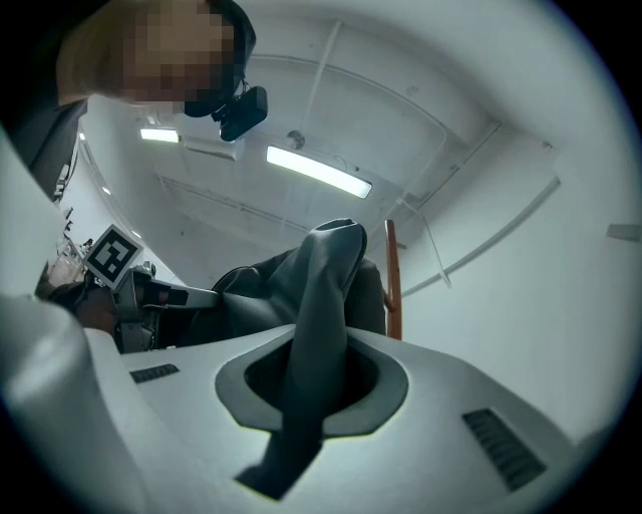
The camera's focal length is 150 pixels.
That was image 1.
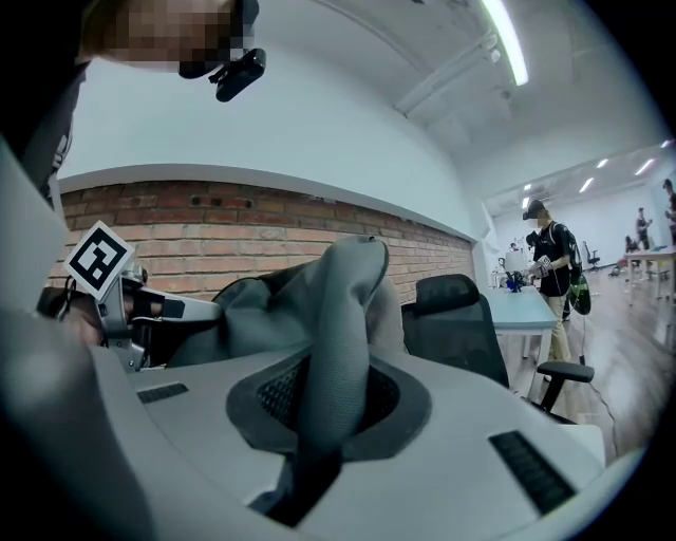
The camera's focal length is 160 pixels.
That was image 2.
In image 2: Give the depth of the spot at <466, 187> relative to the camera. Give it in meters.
It's 2.02 m away.
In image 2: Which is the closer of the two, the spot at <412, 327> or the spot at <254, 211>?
The spot at <254, 211> is the nearer one.
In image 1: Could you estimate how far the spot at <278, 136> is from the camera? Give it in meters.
I'd say 1.58 m.
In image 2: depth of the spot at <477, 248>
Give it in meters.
It's 2.01 m away.
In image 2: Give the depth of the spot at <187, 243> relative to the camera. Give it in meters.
0.42 m from the camera.
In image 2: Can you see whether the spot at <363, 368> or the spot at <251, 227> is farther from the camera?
It's the spot at <251, 227>.
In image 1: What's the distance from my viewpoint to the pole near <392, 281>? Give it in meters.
That's 0.37 m.
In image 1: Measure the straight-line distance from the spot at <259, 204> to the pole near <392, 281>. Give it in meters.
Somewhere around 2.83 m.
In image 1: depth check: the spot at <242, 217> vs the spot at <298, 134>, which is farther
the spot at <242, 217>
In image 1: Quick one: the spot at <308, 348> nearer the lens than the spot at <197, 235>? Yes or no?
yes
